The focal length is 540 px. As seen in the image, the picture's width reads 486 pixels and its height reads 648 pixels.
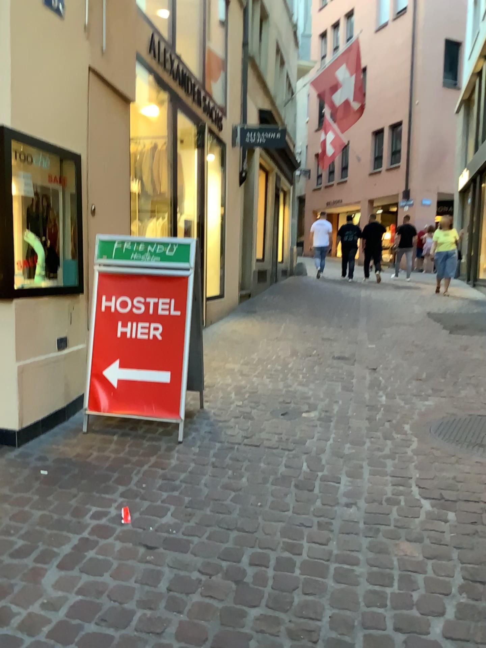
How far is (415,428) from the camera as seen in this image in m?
3.31

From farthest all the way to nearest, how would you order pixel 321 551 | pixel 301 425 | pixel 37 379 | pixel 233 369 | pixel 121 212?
pixel 233 369
pixel 121 212
pixel 301 425
pixel 37 379
pixel 321 551

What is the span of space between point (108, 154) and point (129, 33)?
3.46 ft

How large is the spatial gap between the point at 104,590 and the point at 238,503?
736 millimetres

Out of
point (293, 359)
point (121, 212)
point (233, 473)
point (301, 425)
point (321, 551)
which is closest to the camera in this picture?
point (321, 551)

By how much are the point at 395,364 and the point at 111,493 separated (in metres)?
3.04

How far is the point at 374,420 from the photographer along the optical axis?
3.44 meters

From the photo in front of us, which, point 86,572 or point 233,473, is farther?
point 233,473

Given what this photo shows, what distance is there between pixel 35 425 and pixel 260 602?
1.84 meters

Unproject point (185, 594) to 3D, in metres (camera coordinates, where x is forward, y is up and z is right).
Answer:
(1.78, -0.92, -0.19)

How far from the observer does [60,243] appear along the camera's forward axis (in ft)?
11.2

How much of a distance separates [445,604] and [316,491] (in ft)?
2.74

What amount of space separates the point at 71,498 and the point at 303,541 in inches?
40.6

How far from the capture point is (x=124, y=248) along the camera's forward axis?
325 cm

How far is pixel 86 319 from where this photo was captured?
3572 millimetres

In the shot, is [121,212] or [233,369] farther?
[233,369]

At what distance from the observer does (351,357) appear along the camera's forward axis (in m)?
4.98

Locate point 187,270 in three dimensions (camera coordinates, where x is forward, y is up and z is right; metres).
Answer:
(3.18, 0.27, -0.32)

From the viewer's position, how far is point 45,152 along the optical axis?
320 centimetres

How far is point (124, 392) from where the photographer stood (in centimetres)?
319

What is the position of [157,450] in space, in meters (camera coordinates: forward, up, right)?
(2.93, -0.73, -0.46)

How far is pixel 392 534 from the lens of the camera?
2158 millimetres

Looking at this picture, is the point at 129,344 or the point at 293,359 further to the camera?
the point at 293,359
